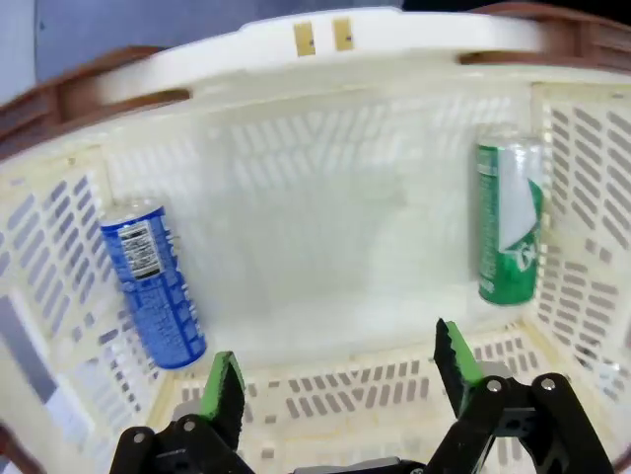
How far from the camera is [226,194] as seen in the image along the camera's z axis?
26.8 centimetres

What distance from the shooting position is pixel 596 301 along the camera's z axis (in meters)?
0.22

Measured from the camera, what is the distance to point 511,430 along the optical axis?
9.2cm

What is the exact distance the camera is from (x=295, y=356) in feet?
1.06

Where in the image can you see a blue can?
(152, 296)

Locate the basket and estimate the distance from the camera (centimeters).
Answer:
(296, 197), 27.3 centimeters

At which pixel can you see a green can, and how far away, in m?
(509, 232), 0.261 m

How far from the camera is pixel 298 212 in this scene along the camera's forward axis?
0.28 m

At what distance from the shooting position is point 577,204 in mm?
232

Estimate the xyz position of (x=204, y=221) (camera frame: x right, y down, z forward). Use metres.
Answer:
(-0.083, -0.018, 0.274)

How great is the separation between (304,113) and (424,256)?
0.15 metres

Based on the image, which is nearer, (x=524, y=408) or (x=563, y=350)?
(x=524, y=408)

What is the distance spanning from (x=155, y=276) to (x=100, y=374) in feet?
0.29

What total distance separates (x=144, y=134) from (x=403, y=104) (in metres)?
0.20

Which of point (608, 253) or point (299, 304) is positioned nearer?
point (608, 253)

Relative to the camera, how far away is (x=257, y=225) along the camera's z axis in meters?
0.28

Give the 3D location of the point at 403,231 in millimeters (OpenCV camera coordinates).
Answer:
(77, -11, 288)

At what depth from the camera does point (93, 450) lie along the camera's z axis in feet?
0.61

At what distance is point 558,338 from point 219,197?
1.067ft

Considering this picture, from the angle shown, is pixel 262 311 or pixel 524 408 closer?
pixel 524 408
